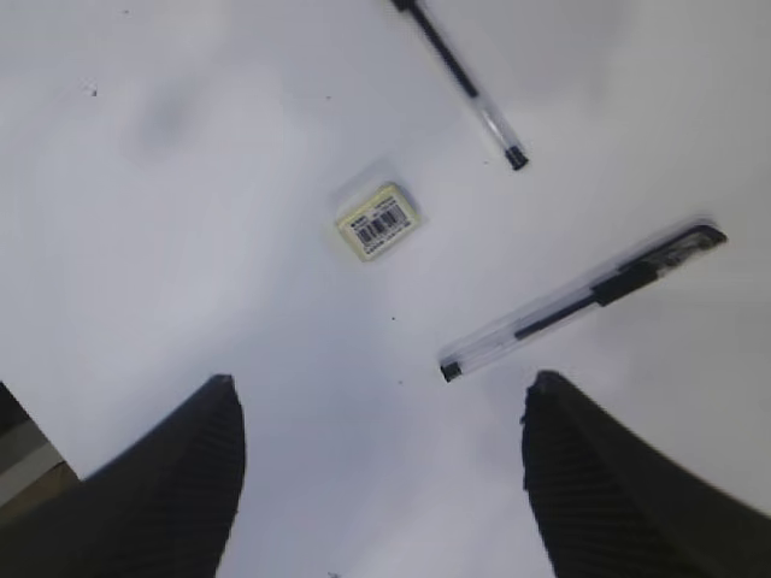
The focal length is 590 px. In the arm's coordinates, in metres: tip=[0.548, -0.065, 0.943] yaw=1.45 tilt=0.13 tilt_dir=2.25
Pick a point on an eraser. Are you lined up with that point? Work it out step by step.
Eraser: pixel (380, 220)
Spot straight below the gripper: (345, 219)
Gap right in the image ≈ 0.015 m
Gap up in the image ≈ -0.001 m
Image right, in the arm's axes = (cos(yaw), sin(yaw)) = (cos(1.45), sin(1.45)) = (0.121, 0.993)
Image up, in the arm's axes = (-sin(yaw), cos(yaw)) = (-0.993, 0.121)
Move = gap right * image right + gap up * image up = 0.015 * (0.121, 0.993) + (-0.001) * (-0.993, 0.121) = (0.003, 0.015) m
Goal = tip + move = (0.548, -0.065) + (0.003, 0.015) = (0.551, -0.050) m
Distance to move = sqrt(0.003^2 + 0.015^2) = 0.015 m
Lined up (within 0.02 m)? 0.015 < 0.02, so yes
